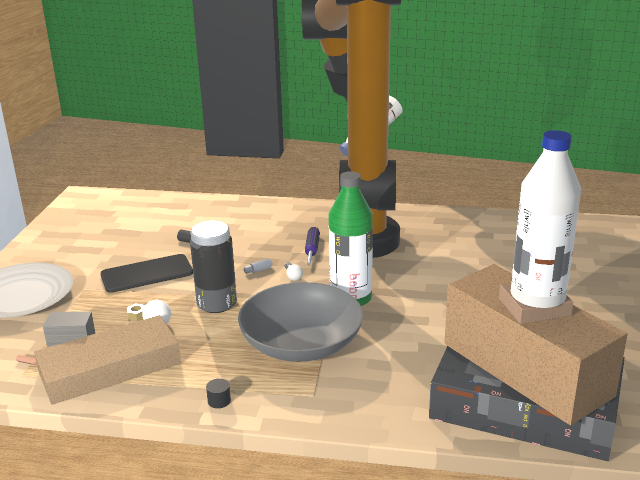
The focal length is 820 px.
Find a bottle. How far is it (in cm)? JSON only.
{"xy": [351, 240], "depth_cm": 123.4}
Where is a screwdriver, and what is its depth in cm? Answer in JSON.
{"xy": [312, 243], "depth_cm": 143.5}
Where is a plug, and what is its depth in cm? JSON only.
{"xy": [258, 266], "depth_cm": 138.4}
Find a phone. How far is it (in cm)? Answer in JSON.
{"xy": [146, 273], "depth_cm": 137.8}
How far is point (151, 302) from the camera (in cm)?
123.4
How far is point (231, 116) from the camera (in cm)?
398.8
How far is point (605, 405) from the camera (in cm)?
98.1
